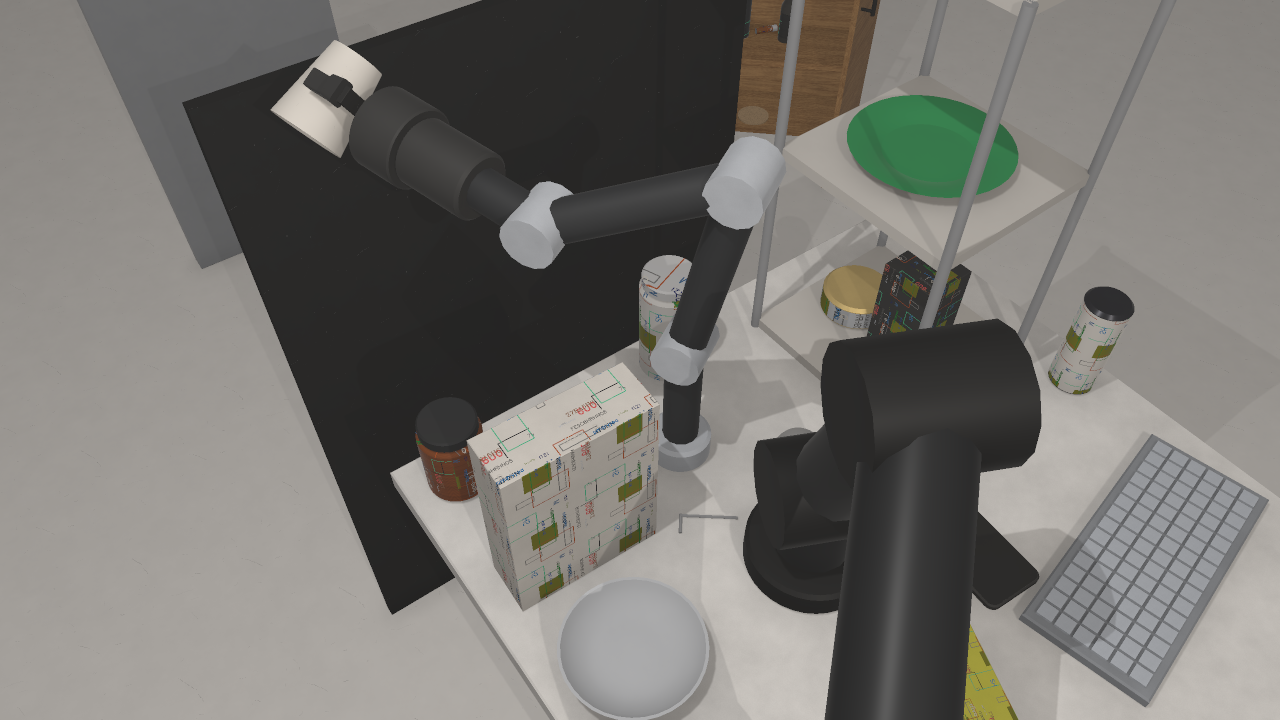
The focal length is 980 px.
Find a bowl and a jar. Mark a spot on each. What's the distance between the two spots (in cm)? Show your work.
Bowl: pixel (633, 648), depth: about 94.6 cm
Jar: pixel (448, 447), depth: about 98.4 cm
Difference in the image plane: about 26.6 cm
Depth difference = 98.4 - 94.6 = 3.8 cm
Total distance = sqrt(difference in the image plane^2 + depth difference^2) = sqrt(26.6^2 + 3.8^2) = 26.9 cm
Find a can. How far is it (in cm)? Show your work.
Pixel: (850, 295)
Edges: (822, 288), (874, 301)
Apparent size = sqrt((874 - 822)^2 + (301 - 288)^2) = 54 px
Physical size: about 6.5 cm
Depth = focal length * physical size / apparent size = 980 * 6.5 / 54 = 118.0 cm
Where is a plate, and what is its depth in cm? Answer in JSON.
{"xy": [928, 145], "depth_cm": 102.3}
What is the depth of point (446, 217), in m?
1.362
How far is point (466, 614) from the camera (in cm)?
192.7
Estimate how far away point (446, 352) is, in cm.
153.8
